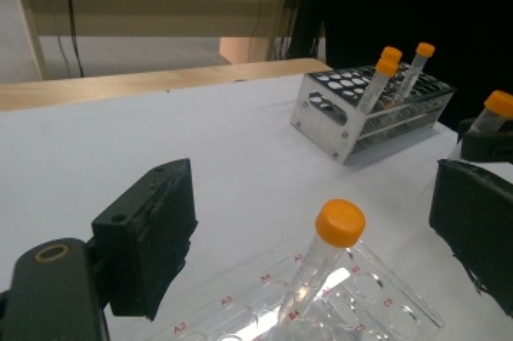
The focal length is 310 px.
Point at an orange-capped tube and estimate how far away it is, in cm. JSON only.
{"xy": [340, 218], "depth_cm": 13.8}
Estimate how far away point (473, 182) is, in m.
0.08
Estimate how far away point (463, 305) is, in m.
0.26
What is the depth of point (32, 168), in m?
0.28
